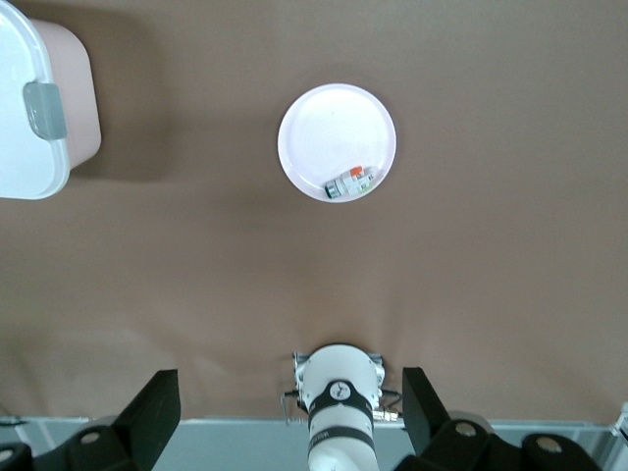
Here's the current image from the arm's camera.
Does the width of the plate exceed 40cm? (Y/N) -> N
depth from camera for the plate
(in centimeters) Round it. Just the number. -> 60
